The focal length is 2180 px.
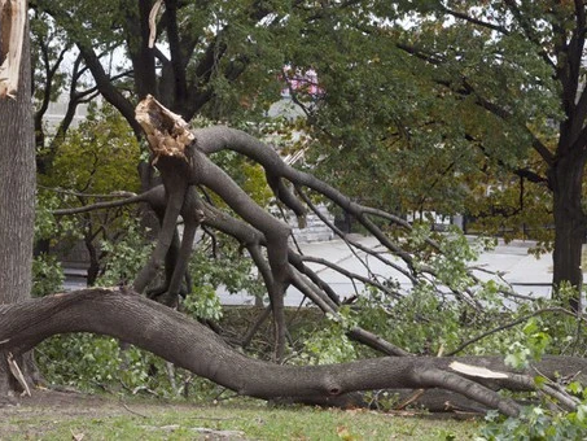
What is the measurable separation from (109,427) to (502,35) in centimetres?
2075

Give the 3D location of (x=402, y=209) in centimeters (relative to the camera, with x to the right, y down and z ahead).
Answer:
(170, -17, 3407)

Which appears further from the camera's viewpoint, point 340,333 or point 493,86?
point 493,86

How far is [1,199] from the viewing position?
14639 mm

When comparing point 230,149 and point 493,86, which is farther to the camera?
point 493,86

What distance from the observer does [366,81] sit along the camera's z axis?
27571 mm

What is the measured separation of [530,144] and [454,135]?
142 cm

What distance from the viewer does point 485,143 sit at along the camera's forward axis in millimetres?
31173

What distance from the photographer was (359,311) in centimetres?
1813

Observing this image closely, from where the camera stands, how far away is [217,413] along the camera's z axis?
13294 millimetres

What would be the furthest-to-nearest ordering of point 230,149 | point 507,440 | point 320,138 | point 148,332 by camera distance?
point 320,138 > point 230,149 > point 148,332 > point 507,440

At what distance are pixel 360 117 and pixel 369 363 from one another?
14.2 metres

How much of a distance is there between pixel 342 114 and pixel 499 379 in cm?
1555

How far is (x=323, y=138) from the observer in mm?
28002

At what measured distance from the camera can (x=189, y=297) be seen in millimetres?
16741

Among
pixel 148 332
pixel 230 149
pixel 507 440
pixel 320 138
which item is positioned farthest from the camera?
pixel 320 138

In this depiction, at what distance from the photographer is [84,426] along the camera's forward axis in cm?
1193

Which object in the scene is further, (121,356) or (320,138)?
(320,138)

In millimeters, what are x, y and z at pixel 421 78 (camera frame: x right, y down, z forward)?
(1808, -2000, 30695)

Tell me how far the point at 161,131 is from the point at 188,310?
3.48 metres

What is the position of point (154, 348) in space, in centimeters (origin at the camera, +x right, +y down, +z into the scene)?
(-89, 82, 1402)

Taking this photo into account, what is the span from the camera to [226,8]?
25971mm

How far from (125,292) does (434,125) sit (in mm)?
17638
